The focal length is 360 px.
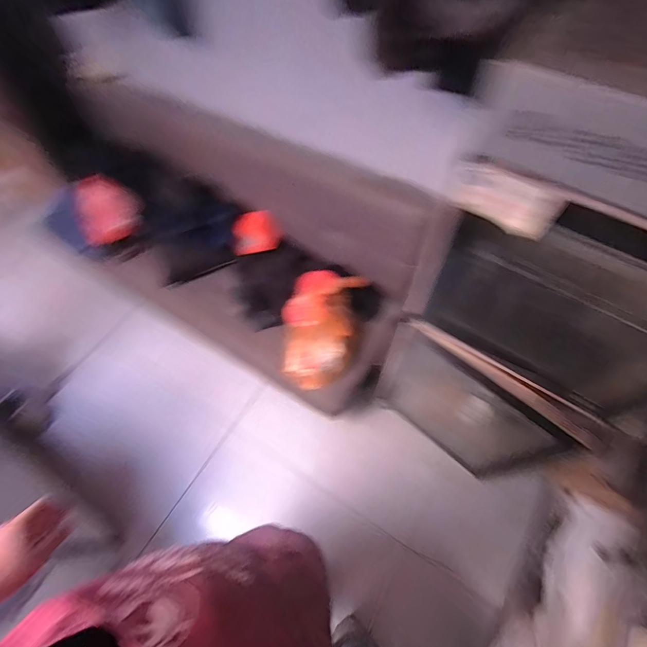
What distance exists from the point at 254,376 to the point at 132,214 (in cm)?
81.4

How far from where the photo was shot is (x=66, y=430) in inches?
61.01

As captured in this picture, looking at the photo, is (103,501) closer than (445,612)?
No

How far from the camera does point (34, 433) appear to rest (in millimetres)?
1489

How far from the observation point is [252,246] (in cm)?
138.3

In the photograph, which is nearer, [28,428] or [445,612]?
[445,612]

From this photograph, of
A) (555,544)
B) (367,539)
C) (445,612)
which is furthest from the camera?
(367,539)

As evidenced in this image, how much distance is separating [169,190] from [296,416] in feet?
3.461

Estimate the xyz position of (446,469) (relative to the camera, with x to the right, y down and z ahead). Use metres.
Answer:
(0.476, 0.566, 1.392)

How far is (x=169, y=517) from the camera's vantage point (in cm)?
136.9

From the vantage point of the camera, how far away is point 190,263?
1.424 meters

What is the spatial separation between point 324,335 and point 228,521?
900 millimetres

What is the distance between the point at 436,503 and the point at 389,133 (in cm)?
141.4

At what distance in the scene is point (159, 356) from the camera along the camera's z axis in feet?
5.287

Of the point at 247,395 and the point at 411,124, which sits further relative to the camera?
the point at 247,395

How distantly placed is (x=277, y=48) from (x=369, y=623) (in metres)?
1.934

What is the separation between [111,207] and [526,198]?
4.729ft

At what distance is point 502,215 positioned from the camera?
50.1 centimetres

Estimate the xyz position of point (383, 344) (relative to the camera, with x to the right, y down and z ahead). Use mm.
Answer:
(221, 77, 1326)

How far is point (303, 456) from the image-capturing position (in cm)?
154.8

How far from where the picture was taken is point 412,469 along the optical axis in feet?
4.767

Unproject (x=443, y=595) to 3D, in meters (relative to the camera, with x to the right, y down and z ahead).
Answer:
(0.421, 0.955, 1.259)

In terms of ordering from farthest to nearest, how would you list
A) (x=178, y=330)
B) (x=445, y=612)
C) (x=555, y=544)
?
(x=178, y=330)
(x=445, y=612)
(x=555, y=544)
